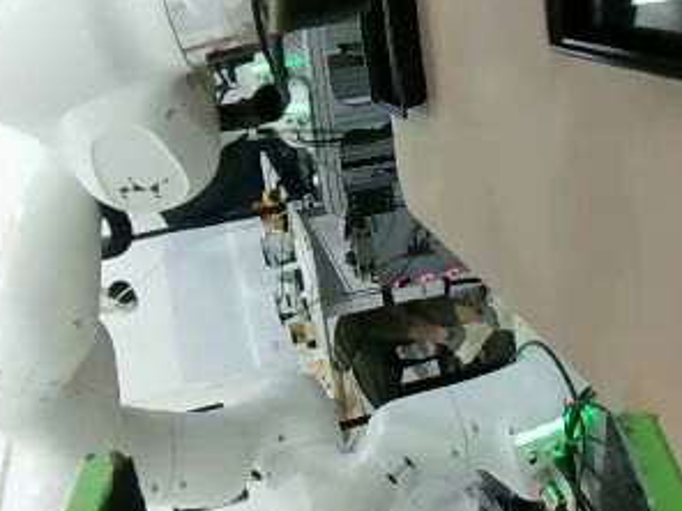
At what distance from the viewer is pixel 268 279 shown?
2.805m

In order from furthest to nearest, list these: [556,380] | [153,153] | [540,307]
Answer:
1. [556,380]
2. [540,307]
3. [153,153]

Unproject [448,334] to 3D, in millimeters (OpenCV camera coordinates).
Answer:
(399, 299, 3097)

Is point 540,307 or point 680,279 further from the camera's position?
point 540,307

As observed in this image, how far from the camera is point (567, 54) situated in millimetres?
544

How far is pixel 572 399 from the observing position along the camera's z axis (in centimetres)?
100.6

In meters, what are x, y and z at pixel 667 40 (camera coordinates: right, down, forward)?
(0.174, -0.116, 0.414)

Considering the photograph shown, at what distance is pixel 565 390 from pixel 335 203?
5.672 ft

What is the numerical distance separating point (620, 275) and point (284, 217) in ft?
7.875

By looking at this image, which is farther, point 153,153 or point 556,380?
point 556,380

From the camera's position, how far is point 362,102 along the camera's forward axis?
2567 millimetres

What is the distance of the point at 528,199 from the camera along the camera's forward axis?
2.195 ft

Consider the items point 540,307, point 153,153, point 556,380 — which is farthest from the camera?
point 556,380

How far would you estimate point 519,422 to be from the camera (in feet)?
3.279

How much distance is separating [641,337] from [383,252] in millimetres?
2841

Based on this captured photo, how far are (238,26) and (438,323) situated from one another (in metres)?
2.733

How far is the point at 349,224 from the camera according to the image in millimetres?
3200

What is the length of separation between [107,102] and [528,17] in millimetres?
324

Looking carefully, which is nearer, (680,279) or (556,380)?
(680,279)

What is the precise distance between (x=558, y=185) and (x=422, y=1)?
0.311 meters

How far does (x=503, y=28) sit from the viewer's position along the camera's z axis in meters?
0.638

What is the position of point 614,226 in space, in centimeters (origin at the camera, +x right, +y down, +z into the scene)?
(18.1, -1.9, 53.4)

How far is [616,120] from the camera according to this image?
500 millimetres
